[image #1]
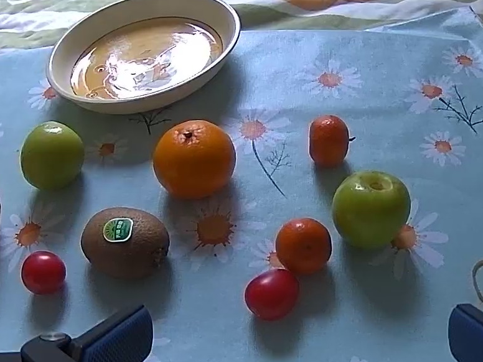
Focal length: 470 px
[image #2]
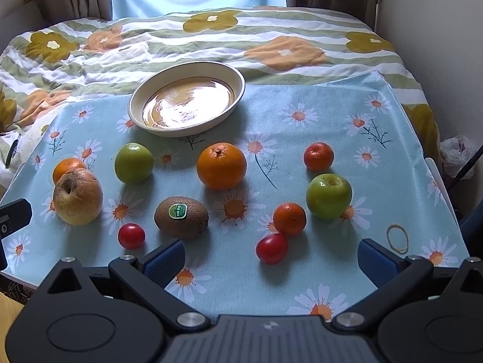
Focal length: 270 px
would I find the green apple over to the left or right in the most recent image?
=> Left
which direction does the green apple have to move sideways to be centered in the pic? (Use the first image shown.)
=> Left
